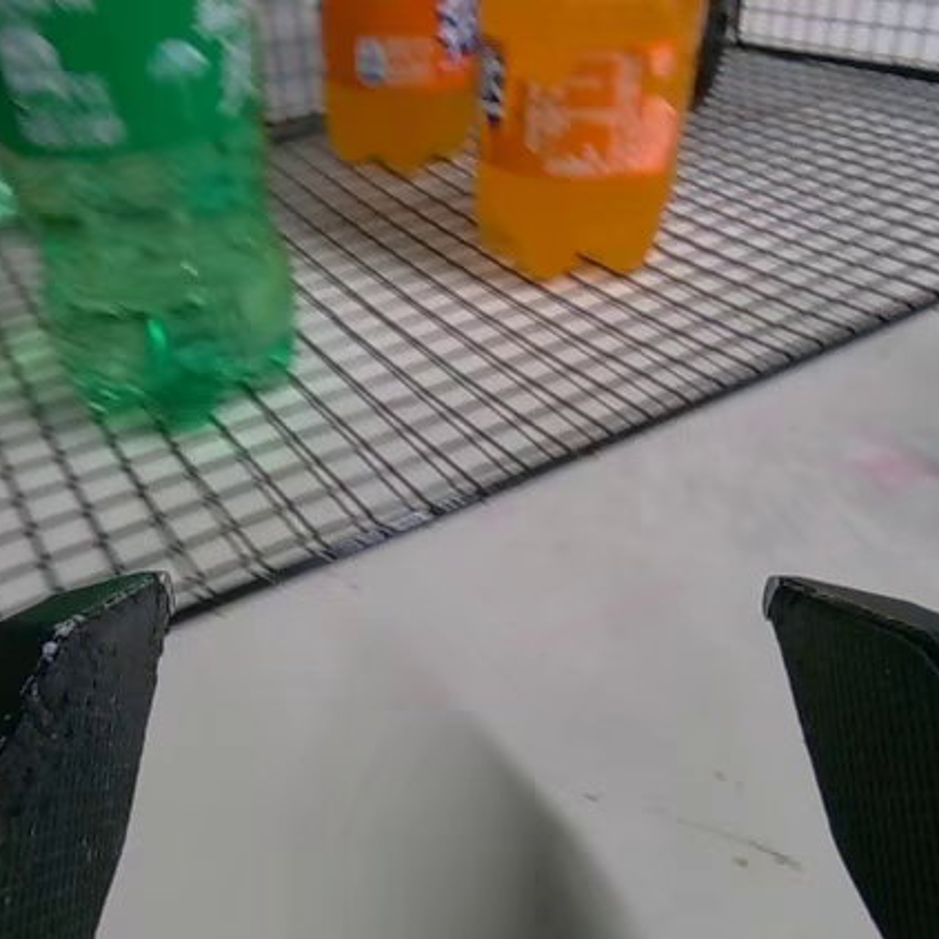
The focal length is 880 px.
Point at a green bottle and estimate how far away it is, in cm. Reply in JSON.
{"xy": [123, 112], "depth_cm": 16.4}
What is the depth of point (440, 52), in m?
0.305
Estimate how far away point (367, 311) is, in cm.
25.8
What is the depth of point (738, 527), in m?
0.179
